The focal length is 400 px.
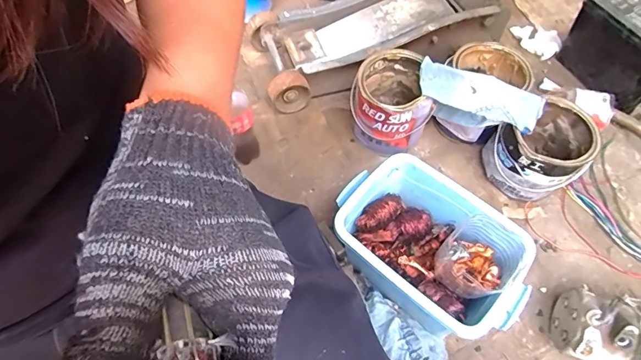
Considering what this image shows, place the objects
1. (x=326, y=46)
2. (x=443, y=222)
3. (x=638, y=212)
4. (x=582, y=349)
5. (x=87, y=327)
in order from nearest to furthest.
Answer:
1. (x=87, y=327)
2. (x=582, y=349)
3. (x=443, y=222)
4. (x=638, y=212)
5. (x=326, y=46)

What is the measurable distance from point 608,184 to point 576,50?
0.344 meters

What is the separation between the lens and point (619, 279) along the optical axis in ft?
2.315

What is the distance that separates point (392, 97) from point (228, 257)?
83.4 centimetres

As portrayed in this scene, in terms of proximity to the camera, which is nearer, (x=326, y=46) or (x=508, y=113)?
(x=508, y=113)

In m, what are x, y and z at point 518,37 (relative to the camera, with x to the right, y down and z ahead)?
(0.518, -0.373, 1.054)

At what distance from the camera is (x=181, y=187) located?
153mm

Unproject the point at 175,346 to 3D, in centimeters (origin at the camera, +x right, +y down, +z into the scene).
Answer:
(-4.9, 5.6, 13.5)

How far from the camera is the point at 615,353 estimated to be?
56.7 centimetres

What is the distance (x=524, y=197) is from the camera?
77.7 cm

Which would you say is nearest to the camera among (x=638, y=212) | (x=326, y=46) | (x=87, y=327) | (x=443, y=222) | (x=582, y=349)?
(x=87, y=327)

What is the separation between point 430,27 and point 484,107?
0.878ft

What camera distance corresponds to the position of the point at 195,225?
0.483 feet

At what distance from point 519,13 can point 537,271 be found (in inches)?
29.08

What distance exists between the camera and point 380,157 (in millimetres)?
861

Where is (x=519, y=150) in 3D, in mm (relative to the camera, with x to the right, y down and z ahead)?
(350, -53, 707)

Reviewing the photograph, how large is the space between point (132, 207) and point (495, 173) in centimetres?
75.4

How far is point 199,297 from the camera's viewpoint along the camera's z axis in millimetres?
143

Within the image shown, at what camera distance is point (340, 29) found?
0.965 meters

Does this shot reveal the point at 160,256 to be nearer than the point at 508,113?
Yes

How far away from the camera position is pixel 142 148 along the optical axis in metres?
0.160

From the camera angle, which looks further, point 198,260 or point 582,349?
point 582,349

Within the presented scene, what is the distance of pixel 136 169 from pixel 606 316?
651 mm
